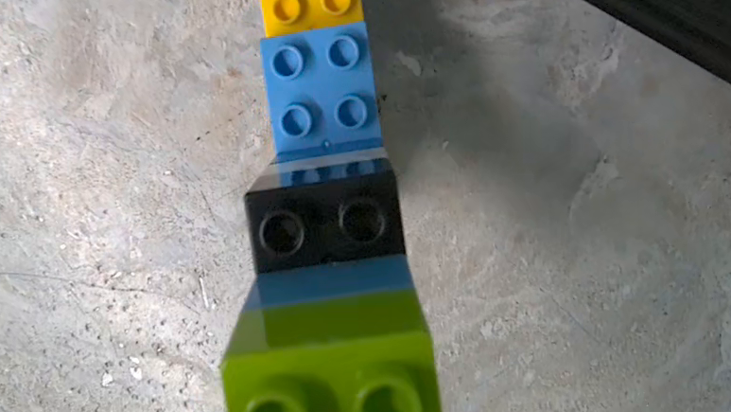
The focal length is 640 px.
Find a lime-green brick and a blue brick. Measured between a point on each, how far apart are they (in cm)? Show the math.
Lime-green brick: pixel (327, 367), depth ≈ 9.3 cm
Blue brick: pixel (314, 66), depth ≈ 16.9 cm
Difference in the image plane ≈ 4.9 cm
Depth difference = 16.9 − 9.3 = 7.6 cm
Straight-line distance = √(difference in the image plane² + depth difference²) = √(4.9² + 7.6²) = 9.0 cm
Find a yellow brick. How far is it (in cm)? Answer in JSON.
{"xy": [314, 4], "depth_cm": 17.7}
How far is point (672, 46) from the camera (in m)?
0.229
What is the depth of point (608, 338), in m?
0.249
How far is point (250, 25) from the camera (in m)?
0.241
